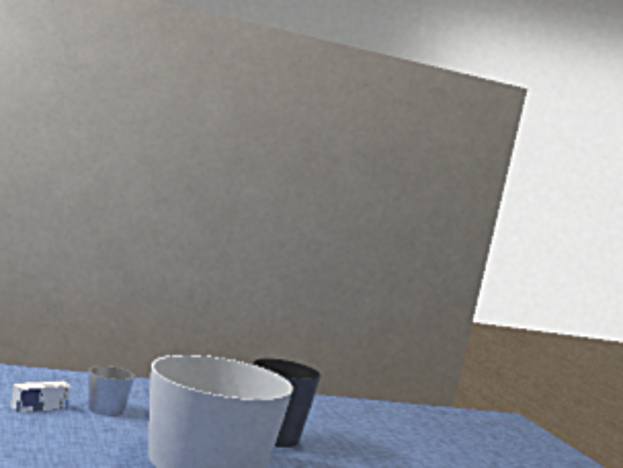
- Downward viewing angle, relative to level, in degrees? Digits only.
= 5
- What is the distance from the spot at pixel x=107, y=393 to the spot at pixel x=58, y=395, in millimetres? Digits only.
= 55
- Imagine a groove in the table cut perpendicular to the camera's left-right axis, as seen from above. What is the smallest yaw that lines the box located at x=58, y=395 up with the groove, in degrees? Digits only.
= 44
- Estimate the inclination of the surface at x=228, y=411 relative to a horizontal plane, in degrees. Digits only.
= 84
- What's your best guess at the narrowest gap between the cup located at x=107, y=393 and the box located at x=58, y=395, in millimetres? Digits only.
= 21
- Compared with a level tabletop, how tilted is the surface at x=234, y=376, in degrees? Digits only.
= 84
